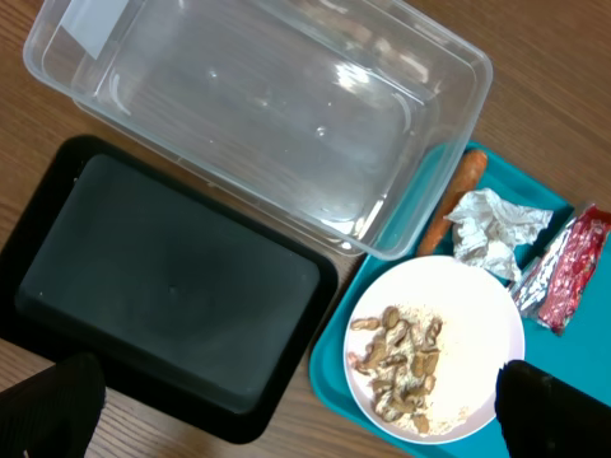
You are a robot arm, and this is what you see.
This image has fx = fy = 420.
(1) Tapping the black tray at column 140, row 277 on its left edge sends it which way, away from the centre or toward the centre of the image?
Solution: Toward the centre.
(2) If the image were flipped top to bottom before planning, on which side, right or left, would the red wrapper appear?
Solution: Right.
